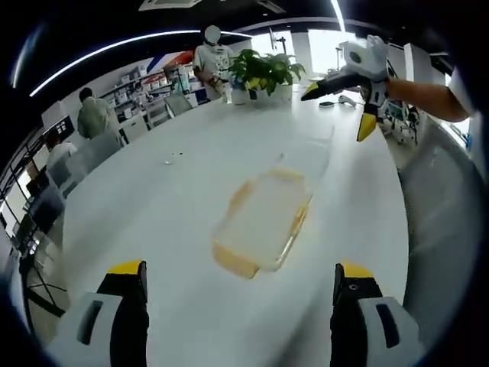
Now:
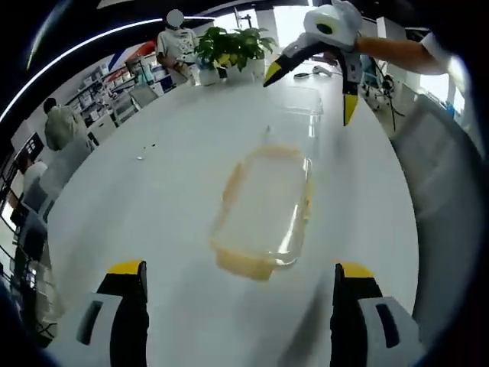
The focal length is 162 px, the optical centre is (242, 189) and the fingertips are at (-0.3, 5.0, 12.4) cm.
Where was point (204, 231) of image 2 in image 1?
[208, 233]
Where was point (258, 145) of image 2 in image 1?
[270, 168]
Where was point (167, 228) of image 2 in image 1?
[178, 227]
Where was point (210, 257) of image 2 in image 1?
[210, 255]
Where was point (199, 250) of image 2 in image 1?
[202, 249]
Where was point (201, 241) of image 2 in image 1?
[204, 242]
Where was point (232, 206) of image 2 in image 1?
[236, 214]
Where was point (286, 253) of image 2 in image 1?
[274, 258]
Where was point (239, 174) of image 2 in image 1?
[247, 189]
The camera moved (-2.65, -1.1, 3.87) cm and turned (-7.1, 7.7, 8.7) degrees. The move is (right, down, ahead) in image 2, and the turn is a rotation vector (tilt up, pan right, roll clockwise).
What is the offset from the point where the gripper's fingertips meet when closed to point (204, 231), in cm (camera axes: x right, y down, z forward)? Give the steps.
In image 1: (208, 233)
Lens distortion: small
With the camera's turn undone = (208, 233) rotated by (7.1, -7.7, -8.7) degrees = (192, 220)
Parallax in x = 192 − 204 = -12 px
Pixels from centre = 192 − 242 = -50 px
Depth = (focal length × move right − pixels from centre × move ahead) ÷ parallax = (162 × (-2.65) − (-50) × 3.87) ÷ (-12) = (-429.3 − (-193.5)) ÷ (-12) = -235.8 ÷ (-12) = 19.7 cm
Right of the camera ≈ -4.8 cm
Down from the camera ≈ 5.3 cm
From the fingertips = (right, down, depth) − fingertips = (-4.8, 5.3, 19.7) − (-0.3, 5.0, 12.4) = (-4.5, 0.3, 7.3) cm
Between the fingers? no
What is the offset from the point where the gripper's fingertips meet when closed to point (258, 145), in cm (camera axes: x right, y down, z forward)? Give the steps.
In image 1: (270, 168)
Lens distortion: small
With the camera's turn undone = (270, 168) rotated by (7.1, -7.7, -8.7) degrees = (243, 145)
Parallax in x = 243 − 258 = -15 px
Pixels from centre = 243 − 242 = 1 px
Depth = (focal length × move right − pixels from centre × move ahead) ÷ parallax = (162 × (-2.65) − 1 × 3.87) ÷ (-15) = (-429.3 − 3.87) ÷ (-15) = -433.17 ÷ (-15) = 28.9 cm
Right of the camera ≈ 3.0 cm
Down from the camera ≈ -8.0 cm
From the fingertips = (right, down, depth) − fingertips = (3.0, -8.0, 28.9) − (-0.3, 5.0, 12.4) = (3.3, -13.0, 16.5) cm
Between the fingers? no
